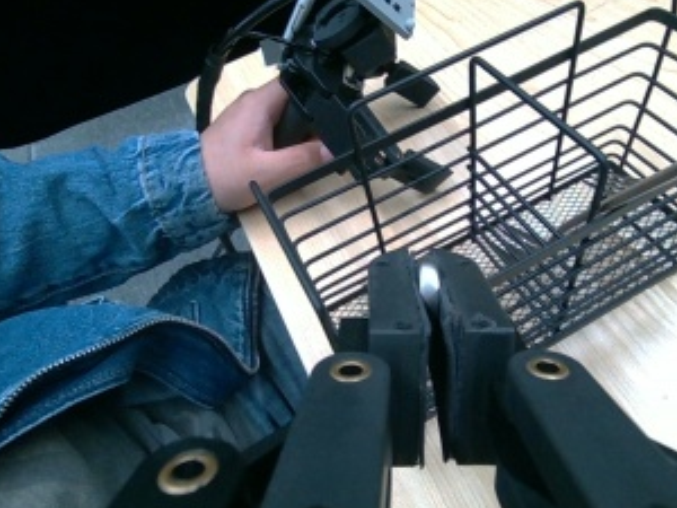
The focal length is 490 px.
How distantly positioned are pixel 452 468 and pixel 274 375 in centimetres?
16.4

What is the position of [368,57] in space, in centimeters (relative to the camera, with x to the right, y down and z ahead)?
(1.9, -11.7, 29.0)

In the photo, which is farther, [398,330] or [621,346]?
[621,346]

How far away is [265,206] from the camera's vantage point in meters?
0.190

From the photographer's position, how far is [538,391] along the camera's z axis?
6.3 cm

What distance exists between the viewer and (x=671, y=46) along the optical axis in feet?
1.230

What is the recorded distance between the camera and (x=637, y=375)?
0.243 m

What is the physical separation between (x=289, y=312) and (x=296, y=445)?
25.9cm

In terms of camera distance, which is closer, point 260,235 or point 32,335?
point 32,335

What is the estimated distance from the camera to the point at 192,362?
31.5 cm

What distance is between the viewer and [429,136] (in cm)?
37.9

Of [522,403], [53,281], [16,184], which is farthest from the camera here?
[53,281]

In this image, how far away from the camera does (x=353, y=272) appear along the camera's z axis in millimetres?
316

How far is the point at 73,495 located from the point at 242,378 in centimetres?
12.4

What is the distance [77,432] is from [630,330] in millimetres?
311

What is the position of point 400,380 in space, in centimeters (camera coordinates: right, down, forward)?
(1.0, 2.0, 7.8)

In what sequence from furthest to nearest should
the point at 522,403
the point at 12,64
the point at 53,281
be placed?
the point at 12,64, the point at 53,281, the point at 522,403

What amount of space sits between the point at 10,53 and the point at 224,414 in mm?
1495

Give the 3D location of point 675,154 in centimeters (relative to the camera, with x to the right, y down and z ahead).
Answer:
(23.0, -6.8, 31.5)

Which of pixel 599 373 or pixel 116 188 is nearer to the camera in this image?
pixel 599 373

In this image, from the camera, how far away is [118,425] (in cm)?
31.6

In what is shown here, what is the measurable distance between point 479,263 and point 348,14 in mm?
165

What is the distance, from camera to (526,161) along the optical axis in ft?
1.117
